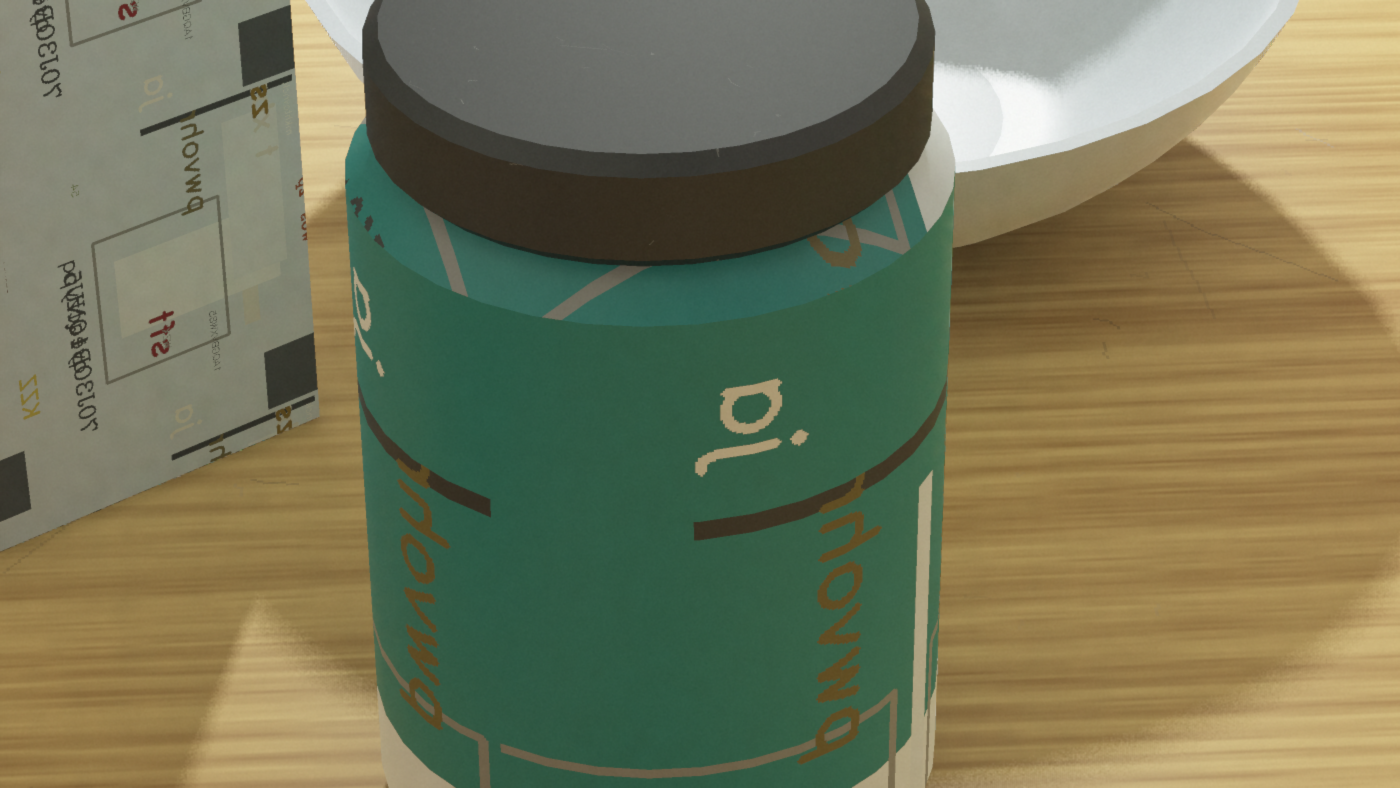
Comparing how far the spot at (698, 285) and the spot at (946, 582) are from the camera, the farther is the spot at (946, 582).
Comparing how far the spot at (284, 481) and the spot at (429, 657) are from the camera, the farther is the spot at (284, 481).
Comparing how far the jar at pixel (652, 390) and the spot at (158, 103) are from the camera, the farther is the spot at (158, 103).
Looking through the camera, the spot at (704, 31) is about 47.4 centimetres away.
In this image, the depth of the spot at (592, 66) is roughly 46.7 centimetres.
